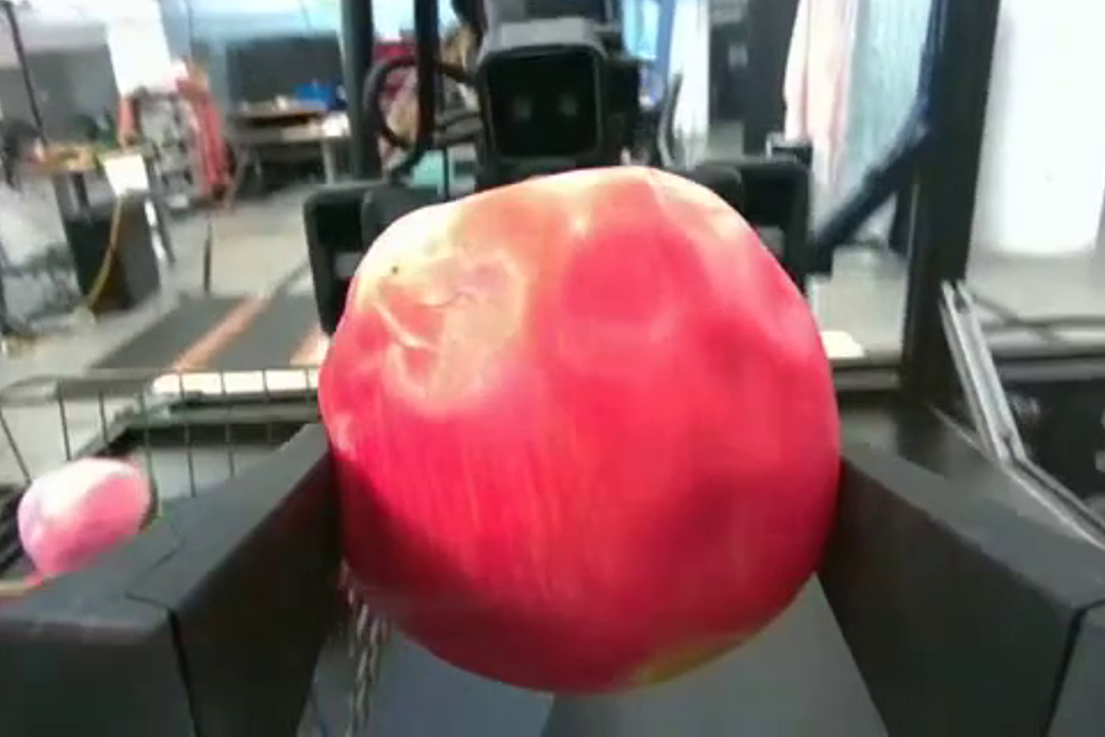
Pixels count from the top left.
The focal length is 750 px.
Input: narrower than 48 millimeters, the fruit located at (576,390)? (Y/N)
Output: N
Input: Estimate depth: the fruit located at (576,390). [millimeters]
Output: 83 millimeters
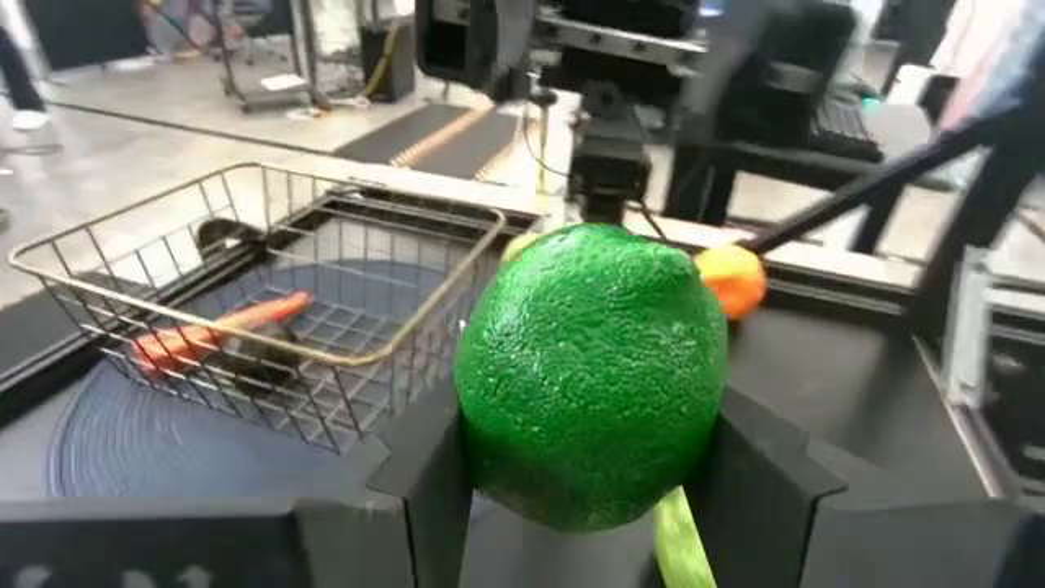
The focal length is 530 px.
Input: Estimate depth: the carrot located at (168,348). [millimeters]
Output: 418 millimeters
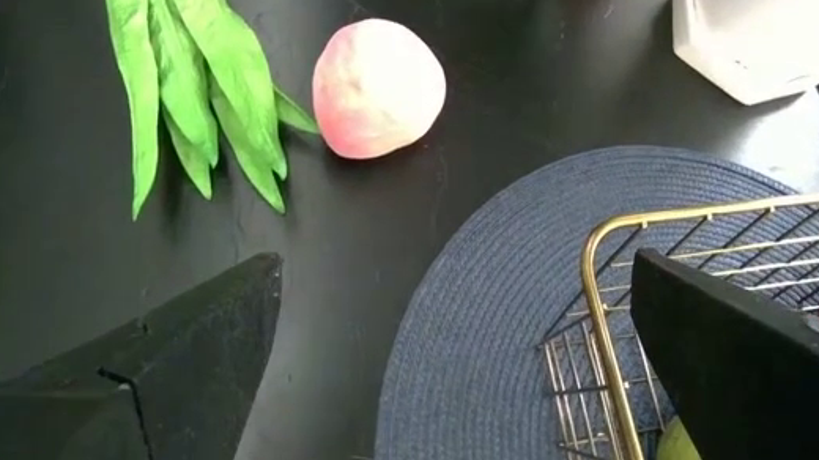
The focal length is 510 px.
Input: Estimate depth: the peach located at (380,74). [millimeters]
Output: 271 millimeters
